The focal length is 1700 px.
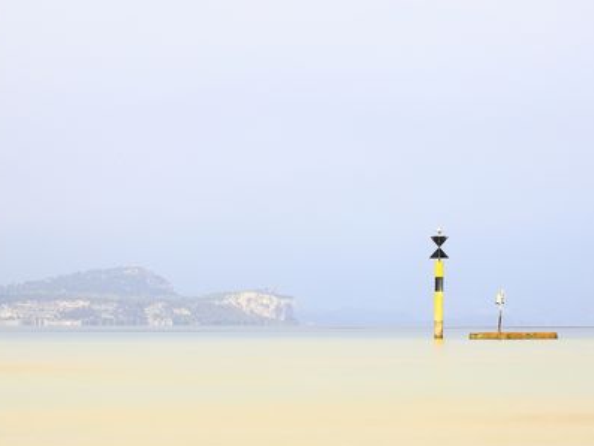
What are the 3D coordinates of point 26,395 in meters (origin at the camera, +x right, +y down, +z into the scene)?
(-6.28, 4.01, 39.50)

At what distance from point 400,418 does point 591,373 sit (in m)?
23.5

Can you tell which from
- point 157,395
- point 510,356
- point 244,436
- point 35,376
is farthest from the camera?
point 510,356

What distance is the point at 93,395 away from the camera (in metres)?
40.1

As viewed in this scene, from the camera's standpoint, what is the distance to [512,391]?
41898 millimetres

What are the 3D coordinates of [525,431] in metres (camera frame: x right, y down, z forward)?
(3.80, 3.47, 28.36)

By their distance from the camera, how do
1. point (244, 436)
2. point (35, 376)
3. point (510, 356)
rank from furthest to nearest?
point (510, 356), point (35, 376), point (244, 436)

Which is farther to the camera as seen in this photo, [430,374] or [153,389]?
[430,374]

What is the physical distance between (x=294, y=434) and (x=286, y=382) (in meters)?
19.7

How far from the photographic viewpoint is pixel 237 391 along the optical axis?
139 ft

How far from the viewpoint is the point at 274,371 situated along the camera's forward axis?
55.6 meters

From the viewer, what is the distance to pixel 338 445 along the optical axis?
25.6 metres

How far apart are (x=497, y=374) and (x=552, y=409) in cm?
1782

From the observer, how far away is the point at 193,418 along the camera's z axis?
3199 centimetres

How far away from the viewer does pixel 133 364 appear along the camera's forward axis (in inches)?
2507

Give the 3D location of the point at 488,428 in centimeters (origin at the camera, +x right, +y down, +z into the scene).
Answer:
(333, 358, 2969)

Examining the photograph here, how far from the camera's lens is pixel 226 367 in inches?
2368

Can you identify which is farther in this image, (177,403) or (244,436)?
(177,403)

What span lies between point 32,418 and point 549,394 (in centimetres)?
1407

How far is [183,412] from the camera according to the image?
1328 inches

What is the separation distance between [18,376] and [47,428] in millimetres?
22941

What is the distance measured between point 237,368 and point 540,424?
29290 millimetres

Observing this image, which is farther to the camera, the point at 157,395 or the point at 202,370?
the point at 202,370
